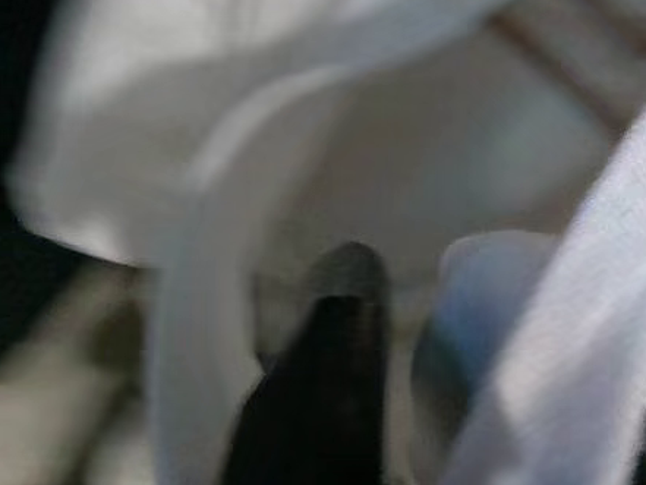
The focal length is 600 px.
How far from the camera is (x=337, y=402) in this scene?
0.063 meters

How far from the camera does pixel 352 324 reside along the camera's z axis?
0.069 meters

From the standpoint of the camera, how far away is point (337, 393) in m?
0.063

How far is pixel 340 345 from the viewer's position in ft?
0.223

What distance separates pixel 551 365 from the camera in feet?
0.198
